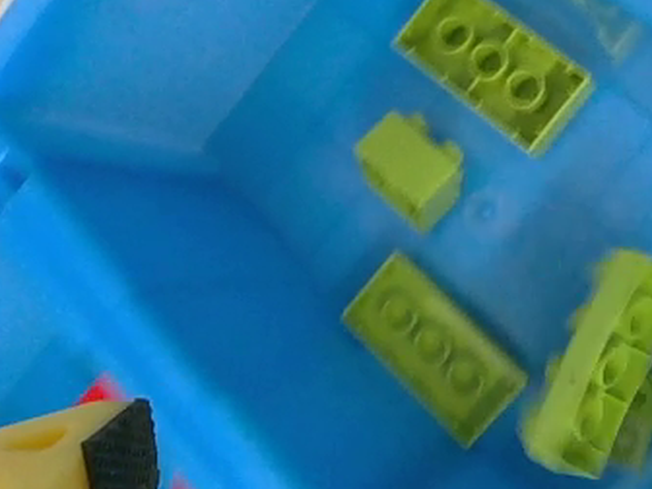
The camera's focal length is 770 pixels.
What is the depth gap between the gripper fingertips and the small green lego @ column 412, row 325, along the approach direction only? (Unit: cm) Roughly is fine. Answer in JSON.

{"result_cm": 15}

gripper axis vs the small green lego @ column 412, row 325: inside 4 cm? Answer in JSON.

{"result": false}

